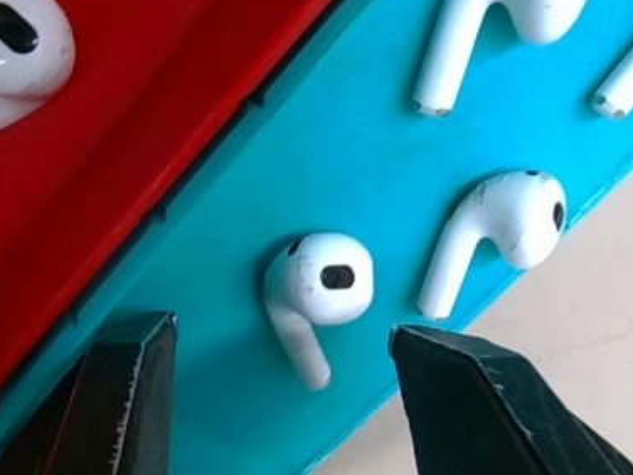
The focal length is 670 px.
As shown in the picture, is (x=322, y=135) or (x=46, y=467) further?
(x=322, y=135)

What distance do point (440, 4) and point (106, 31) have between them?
45 mm

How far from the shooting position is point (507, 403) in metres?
0.07

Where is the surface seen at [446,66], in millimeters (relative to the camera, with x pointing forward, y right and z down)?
(97, 18, -23)

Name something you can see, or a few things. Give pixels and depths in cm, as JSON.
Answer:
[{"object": "teal tray", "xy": [382, 150], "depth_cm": 10.4}]

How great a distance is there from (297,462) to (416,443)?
0.03m

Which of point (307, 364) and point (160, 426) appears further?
point (307, 364)

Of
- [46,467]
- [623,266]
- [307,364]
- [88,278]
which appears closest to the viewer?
[46,467]

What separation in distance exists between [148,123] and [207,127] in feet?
0.03

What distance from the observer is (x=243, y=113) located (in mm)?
89

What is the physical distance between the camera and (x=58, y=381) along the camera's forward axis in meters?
0.08

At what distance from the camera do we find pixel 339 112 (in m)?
0.10

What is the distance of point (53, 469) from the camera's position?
59 mm

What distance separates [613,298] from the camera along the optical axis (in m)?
0.14

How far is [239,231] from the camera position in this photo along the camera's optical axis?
10.0 centimetres

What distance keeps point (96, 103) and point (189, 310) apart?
3.4 centimetres

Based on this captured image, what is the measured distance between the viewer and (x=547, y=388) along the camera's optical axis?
0.08 m

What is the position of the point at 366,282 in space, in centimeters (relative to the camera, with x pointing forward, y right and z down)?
(10.4, 0.7, 0.7)
